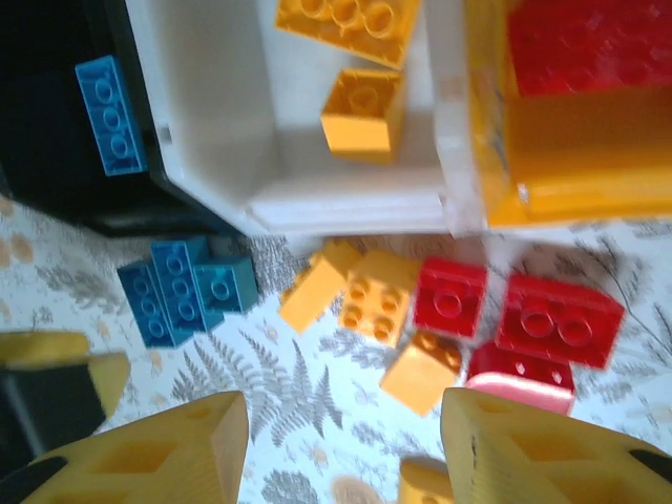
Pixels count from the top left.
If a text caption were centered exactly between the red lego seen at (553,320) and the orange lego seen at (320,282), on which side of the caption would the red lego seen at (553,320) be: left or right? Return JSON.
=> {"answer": "right"}
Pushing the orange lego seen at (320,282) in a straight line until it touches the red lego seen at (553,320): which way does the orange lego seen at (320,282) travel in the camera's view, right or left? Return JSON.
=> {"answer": "right"}
